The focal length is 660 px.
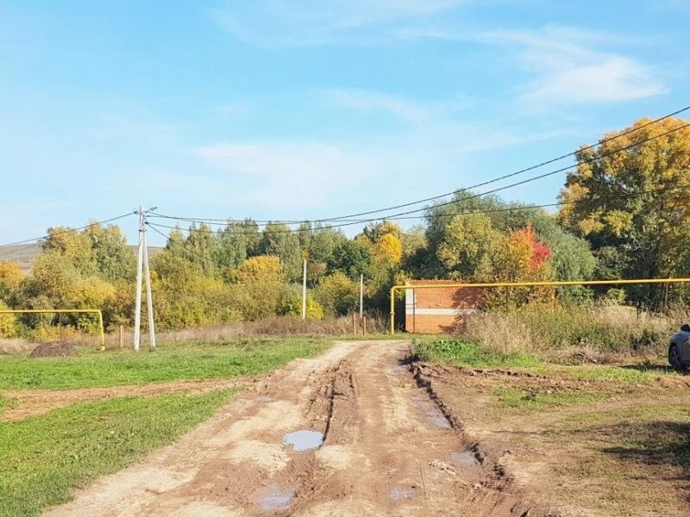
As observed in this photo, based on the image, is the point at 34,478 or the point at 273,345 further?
the point at 273,345

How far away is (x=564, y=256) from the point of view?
1638 inches

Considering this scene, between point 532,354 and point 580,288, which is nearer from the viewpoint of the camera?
point 532,354

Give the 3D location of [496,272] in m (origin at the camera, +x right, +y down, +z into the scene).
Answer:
(8.07, 0.76, 35.25)

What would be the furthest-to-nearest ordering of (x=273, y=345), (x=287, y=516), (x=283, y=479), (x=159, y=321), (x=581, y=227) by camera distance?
(x=581, y=227)
(x=159, y=321)
(x=273, y=345)
(x=283, y=479)
(x=287, y=516)

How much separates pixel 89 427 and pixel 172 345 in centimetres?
2194

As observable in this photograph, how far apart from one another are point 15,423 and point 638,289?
111ft

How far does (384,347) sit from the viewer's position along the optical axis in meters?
25.7

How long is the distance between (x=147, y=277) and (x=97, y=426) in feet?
72.5

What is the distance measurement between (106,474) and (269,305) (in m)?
41.0

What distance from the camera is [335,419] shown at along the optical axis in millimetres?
11141

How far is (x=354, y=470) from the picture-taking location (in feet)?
25.6

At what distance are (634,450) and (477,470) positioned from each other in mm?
1955

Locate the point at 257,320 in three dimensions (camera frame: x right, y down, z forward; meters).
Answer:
(-5.96, 4.26, 45.03)

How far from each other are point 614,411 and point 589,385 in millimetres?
2917

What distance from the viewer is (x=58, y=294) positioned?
55.2m

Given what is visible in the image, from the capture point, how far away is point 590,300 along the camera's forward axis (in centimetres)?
2634

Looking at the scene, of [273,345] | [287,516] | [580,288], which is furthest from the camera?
[580,288]

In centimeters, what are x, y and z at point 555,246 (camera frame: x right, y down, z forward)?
(1408, -84, 4434)

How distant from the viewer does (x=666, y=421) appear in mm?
9469

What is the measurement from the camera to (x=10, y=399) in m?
15.1

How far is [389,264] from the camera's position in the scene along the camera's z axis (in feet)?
191

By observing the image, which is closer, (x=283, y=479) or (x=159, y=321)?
(x=283, y=479)
